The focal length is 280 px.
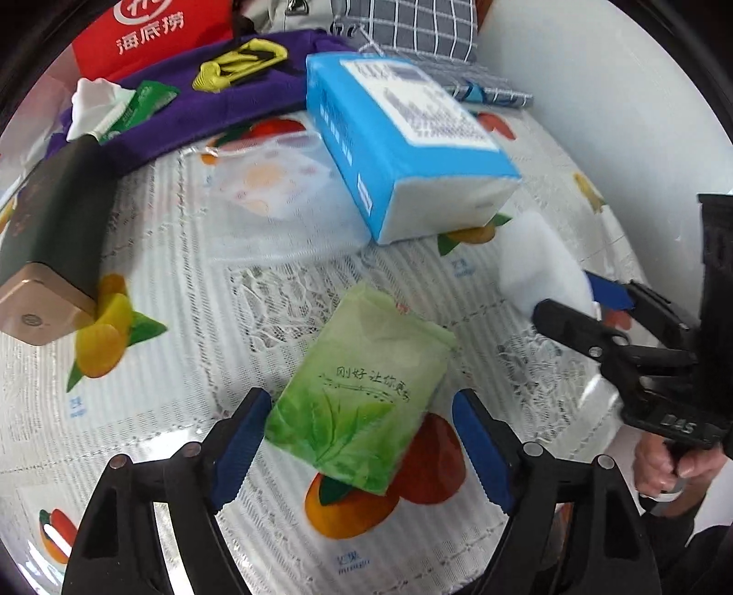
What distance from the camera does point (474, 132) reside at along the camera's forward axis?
12.8cm

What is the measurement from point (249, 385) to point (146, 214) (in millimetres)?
138

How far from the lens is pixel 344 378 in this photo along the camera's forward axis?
0.323ft

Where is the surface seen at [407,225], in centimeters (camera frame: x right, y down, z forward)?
(2.4, -4.9, 14.2)

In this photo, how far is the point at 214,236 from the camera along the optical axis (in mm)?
142

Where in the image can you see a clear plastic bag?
(275, 201)

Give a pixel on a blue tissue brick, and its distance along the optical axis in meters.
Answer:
[403,142], 0.111 meters

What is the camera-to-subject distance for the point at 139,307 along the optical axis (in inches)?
4.77

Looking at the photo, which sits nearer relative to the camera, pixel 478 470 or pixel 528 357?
pixel 478 470

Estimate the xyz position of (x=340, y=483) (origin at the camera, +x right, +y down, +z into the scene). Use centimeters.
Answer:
(-1.0, 7.6, 11.4)

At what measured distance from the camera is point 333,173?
0.17m

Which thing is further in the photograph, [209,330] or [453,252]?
[453,252]

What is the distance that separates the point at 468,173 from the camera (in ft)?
0.37

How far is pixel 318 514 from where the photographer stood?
0.11 meters

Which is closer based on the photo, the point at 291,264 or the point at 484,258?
the point at 291,264

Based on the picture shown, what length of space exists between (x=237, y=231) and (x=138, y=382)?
0.331 ft

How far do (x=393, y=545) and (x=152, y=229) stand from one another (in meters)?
0.23

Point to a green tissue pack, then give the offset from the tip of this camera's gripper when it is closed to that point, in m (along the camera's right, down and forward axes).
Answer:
(362, 402), offset (0.000, -0.005, -0.034)

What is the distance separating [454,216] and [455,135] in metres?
0.05

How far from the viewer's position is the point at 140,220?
0.451ft
